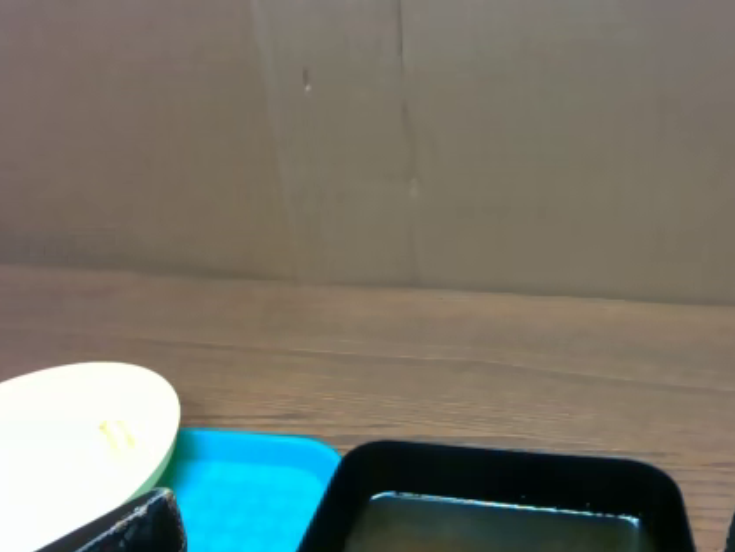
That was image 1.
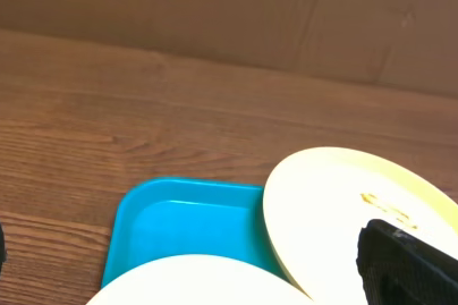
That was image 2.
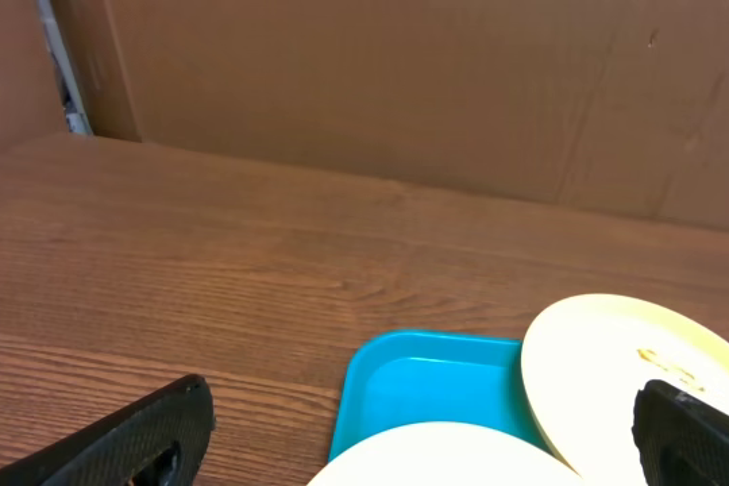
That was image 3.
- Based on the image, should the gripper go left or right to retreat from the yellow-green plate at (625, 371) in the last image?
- Left
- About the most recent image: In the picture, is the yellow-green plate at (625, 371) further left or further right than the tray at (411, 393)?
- Right
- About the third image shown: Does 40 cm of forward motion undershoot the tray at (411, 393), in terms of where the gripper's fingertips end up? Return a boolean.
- False
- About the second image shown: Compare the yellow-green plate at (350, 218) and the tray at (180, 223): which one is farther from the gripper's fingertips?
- The yellow-green plate
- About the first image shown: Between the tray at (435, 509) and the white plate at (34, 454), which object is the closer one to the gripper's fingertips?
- The tray
